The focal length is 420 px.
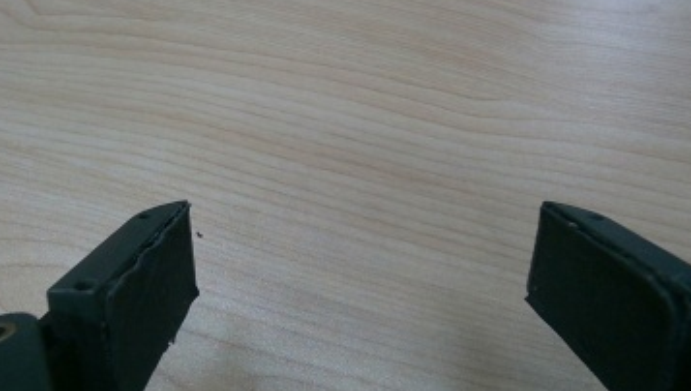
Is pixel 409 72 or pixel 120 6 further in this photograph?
pixel 120 6

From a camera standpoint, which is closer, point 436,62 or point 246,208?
point 246,208

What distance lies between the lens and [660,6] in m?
0.212

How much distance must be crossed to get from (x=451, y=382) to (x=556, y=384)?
26 mm

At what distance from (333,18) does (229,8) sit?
0.170 feet

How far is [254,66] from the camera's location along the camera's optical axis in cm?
17.7

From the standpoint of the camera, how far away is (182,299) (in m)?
0.087

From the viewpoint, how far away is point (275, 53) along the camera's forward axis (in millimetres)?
183

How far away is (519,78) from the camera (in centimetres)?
17.8

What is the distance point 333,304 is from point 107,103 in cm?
12.1

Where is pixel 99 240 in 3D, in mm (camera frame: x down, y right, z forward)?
(14, -76, 126)

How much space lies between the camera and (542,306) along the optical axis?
0.314ft

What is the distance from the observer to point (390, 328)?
115 mm

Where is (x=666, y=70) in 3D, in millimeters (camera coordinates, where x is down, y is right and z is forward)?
(-53, 135, 183)

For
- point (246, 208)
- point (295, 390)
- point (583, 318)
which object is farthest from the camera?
point (246, 208)

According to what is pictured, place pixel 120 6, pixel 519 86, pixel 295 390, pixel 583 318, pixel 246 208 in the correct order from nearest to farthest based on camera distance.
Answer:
1. pixel 583 318
2. pixel 295 390
3. pixel 246 208
4. pixel 519 86
5. pixel 120 6

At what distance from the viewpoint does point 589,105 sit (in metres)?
0.169

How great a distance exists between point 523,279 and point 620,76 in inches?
4.41

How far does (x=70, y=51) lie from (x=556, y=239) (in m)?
0.203

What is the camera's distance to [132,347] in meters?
0.065

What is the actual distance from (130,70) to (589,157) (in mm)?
183

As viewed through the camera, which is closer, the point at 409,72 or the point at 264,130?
the point at 264,130

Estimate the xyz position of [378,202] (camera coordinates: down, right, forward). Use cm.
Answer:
(0.2, 1.1, 13.9)
